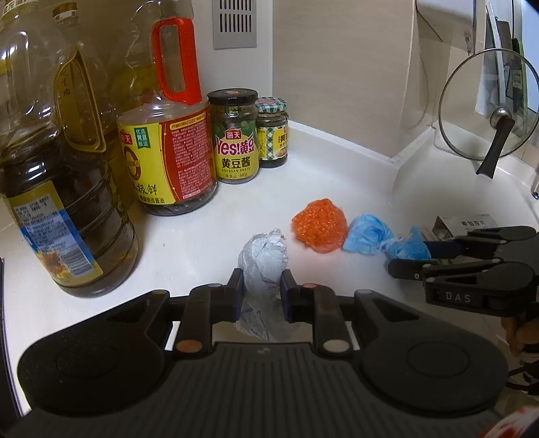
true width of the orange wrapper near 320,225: 48 millimetres
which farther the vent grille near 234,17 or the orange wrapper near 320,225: the vent grille
